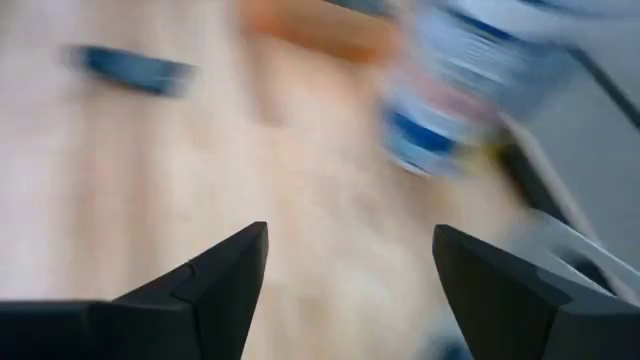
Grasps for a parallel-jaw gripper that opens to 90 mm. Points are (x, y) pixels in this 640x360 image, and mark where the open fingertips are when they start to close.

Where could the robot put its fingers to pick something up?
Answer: [[114, 102], [121, 47]]

